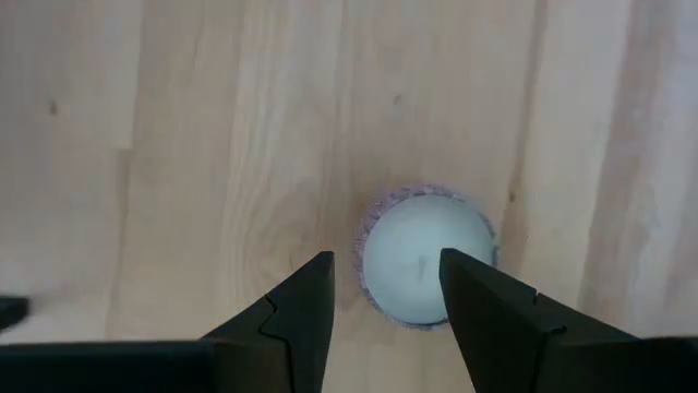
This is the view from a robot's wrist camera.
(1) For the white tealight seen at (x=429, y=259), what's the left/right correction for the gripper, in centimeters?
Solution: 2.1 centimetres to the right
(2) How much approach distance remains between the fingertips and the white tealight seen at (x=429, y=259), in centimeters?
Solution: ~3.0 centimetres
